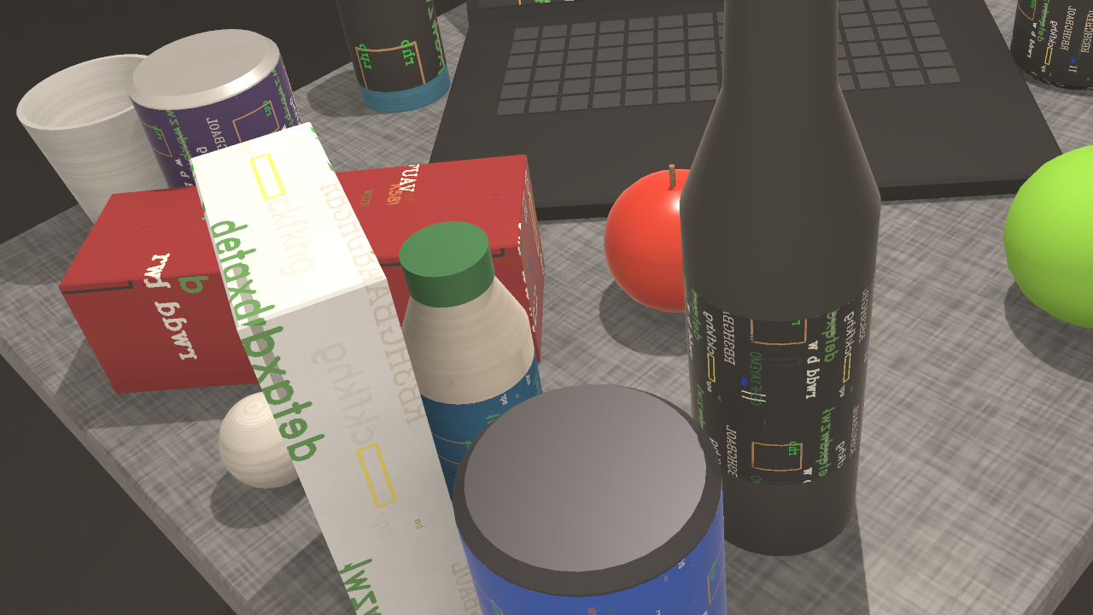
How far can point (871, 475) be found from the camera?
0.417 metres

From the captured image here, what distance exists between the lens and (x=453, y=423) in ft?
1.241

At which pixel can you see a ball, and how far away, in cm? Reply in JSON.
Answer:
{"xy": [254, 445], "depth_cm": 42.6}

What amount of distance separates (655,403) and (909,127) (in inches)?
13.14

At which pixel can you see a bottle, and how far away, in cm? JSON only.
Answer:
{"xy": [463, 337], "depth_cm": 35.9}

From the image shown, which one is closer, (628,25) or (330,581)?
(330,581)

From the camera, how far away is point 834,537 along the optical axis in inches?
15.62

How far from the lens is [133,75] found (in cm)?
51.7

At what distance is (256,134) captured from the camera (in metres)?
0.515

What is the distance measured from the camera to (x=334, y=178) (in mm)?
304

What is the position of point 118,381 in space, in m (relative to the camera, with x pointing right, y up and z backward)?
(-0.200, -0.035, -0.504)

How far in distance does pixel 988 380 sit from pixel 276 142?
0.990ft

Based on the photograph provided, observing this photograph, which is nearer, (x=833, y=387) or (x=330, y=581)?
(x=833, y=387)

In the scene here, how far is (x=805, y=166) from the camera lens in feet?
0.971

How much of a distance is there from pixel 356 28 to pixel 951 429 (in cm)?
41.4

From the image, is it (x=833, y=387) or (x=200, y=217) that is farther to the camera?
(x=200, y=217)

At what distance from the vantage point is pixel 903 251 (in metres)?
0.516

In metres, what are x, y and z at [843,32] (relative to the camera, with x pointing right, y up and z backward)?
(0.182, 0.169, -0.662)

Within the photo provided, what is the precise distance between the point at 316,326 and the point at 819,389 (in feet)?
0.532
